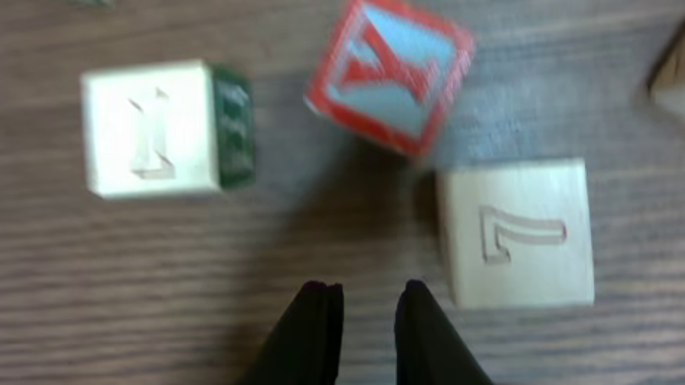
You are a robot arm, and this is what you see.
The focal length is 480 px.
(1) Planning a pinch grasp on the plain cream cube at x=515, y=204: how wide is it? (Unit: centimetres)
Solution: The plain cream cube at x=515, y=204: about 3.1 cm.
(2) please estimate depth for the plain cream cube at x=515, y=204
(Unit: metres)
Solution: Maybe 0.102 m.
